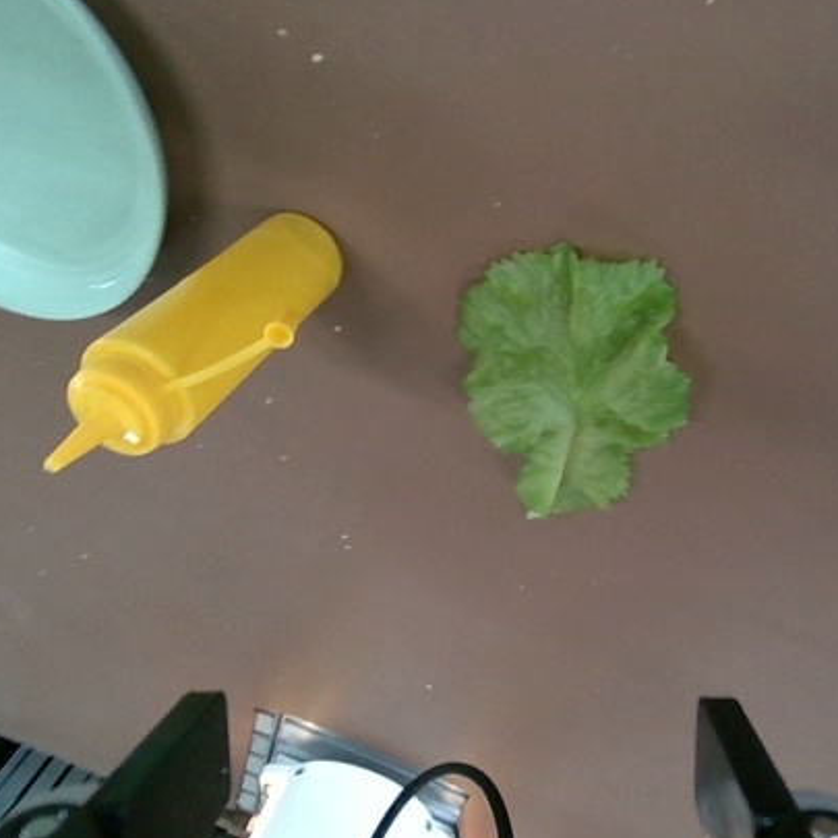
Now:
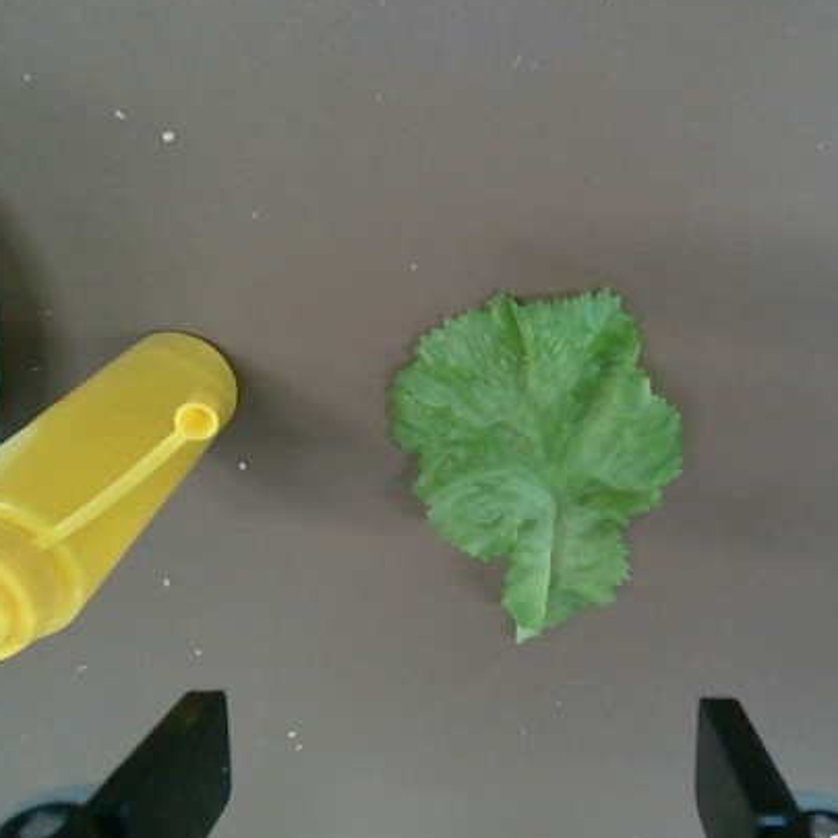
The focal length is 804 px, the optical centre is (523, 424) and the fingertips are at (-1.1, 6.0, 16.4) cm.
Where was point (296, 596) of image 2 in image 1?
[363, 437]
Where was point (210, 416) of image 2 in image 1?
[287, 333]
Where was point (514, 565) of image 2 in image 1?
[530, 462]
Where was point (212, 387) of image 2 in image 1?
[317, 272]
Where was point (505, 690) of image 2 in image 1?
[512, 551]
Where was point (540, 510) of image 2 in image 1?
[560, 424]
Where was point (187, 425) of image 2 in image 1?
[271, 336]
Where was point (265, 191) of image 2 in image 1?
[388, 118]
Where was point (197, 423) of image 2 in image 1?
[278, 336]
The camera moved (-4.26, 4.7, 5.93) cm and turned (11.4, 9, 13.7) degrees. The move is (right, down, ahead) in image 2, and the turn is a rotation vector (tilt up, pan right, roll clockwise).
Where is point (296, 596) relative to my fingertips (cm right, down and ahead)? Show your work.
In image 1: (363, 437)
Lens distortion: small
Without the rotation = (363, 437) rotated by (-11.4, -9, -13.7) degrees = (249, 660)
Parallax in y = 660 - 596 = 64 px
Pixels from centre = 660 - 424 = 236 px
Depth = (focal length × move down - pixels from centre × move ahead) / parallax = (804 × 4.7 - 236 × 5.93) / 64 = (3778.8 - 1399.48) / 64 = 2379.32 / 64 = 37.2 cm
Right of the camera = (x - centre x) × depth / focal length = (296 - 523) × 37.2 / 804 = -10.5 cm
Down from the camera = (y - centre y) × depth / focal length = (596 - 424) × 37.2 / 804 = 8.0 cm
Offset = (right, down, depth) - fingertips = (-10.5, 8.0, 37.2) - (-1.1, 6.0, 16.4) = (-9.4, 2.0, 20.8) cm
Between the fingers? no
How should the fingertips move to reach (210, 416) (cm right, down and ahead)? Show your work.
In image 1: (287, 333)
Lens distortion: small
Without the rotation = (287, 333) rotated by (-11.4, -9, -13.7) degrees = (145, 570)
Parallax in y = 570 - 416 = 154 px
Pixels from centre = 570 - 424 = 146 px
Depth = (focal length × move down - pixels from centre × move ahead) / parallax = (804 × 4.7 - 146 × 5.93) / 154 = (3778.8 - 865.78) / 154 = 2913.02 / 154 = 18.9 cm
Right of the camera = (x - centre x) × depth / focal length = (210 - 523) × 18.9 / 804 = -7.4 cm
Down from the camera = (y - centre y) × depth / focal length = (416 - 424) × 18.9 / 804 = -0.2 cm
Offset = (right, down, depth) - fingertips = (-7.4, -0.2, 18.9) - (-1.1, 6.0, 16.4) = (-6.3, -6.2, 2.5) cm
Between the fingers? no
